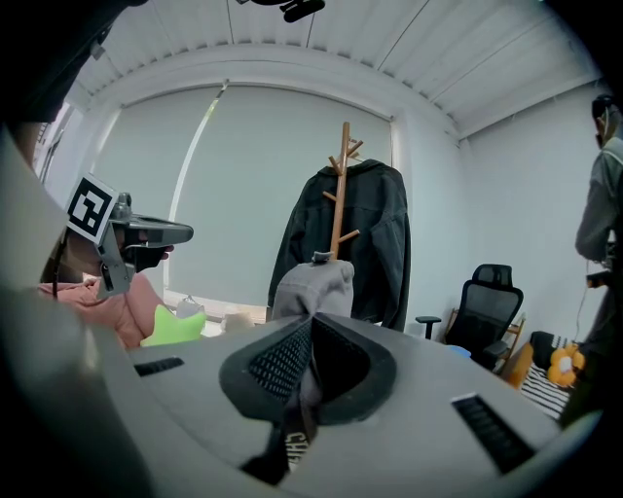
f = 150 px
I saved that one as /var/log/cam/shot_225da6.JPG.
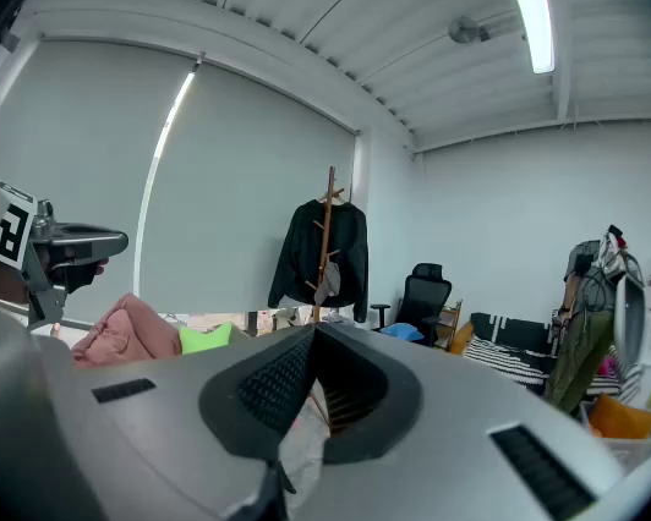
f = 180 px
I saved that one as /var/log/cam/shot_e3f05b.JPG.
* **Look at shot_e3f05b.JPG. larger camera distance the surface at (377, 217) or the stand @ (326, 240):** The surface at (377, 217)
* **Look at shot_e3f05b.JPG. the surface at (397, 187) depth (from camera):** 229.0 centimetres
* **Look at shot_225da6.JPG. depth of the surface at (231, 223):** 102.0 centimetres
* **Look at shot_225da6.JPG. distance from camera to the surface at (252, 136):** 104.1 centimetres
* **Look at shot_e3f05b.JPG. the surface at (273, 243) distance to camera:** 156.7 centimetres
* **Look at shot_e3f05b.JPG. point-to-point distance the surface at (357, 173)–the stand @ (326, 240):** 125.5 centimetres
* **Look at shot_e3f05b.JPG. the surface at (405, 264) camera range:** 257.9 centimetres
